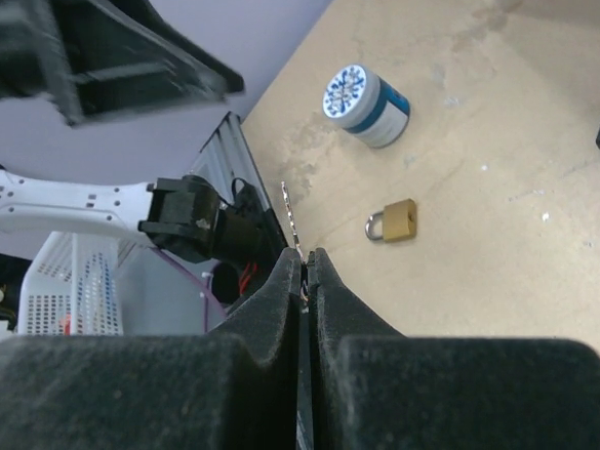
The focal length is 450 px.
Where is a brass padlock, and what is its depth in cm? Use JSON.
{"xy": [396, 216], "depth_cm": 42.1}
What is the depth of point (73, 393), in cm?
3.2
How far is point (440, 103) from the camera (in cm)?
44.3
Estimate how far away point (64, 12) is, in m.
0.223
